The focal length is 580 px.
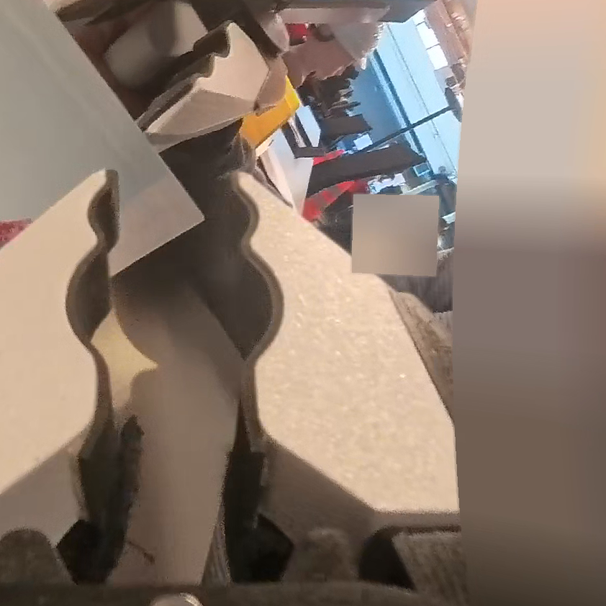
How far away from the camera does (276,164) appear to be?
82.7cm

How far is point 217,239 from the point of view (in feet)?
1.128

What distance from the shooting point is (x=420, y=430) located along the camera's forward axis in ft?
0.261

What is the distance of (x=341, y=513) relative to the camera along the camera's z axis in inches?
2.79

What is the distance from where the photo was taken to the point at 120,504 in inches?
8.11

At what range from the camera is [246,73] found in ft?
0.655

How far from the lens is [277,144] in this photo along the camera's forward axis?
111.5 cm

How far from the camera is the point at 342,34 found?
211.6 cm

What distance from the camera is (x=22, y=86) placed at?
0.434 feet
